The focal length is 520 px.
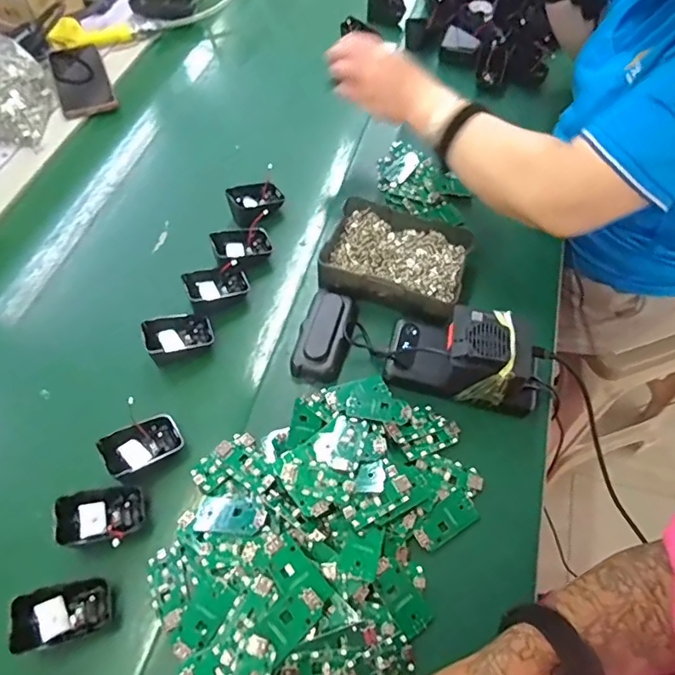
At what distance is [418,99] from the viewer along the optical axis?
1.978 feet

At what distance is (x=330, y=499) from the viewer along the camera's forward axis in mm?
452

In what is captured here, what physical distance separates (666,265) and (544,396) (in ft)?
1.005

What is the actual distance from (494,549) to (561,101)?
2.381ft

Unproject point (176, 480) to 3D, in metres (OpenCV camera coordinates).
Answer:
(-0.158, 0.142, 0.515)

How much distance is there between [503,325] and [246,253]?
0.312 m

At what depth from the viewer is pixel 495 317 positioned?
0.509m

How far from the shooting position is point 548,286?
65.1 centimetres

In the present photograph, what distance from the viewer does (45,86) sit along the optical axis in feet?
2.547

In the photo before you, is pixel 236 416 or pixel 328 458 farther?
pixel 236 416

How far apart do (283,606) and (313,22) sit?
57.48 inches

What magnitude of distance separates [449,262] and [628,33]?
13.96 inches

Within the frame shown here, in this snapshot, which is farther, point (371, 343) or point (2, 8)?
point (2, 8)

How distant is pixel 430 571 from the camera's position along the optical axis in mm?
448

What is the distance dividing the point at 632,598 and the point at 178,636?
33.6 centimetres

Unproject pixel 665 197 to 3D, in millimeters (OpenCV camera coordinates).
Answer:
(329, -140, 511)

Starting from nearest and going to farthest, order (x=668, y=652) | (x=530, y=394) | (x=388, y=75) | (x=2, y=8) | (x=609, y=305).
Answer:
1. (x=668, y=652)
2. (x=530, y=394)
3. (x=388, y=75)
4. (x=609, y=305)
5. (x=2, y=8)

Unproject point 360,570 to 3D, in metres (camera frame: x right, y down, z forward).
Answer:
(0.020, 0.192, 0.424)

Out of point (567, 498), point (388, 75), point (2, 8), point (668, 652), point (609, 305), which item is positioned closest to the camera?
point (668, 652)

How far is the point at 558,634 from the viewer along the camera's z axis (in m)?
0.336

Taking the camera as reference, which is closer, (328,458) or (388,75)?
(328,458)

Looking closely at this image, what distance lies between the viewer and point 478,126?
567 mm

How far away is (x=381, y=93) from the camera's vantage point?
0.615 meters
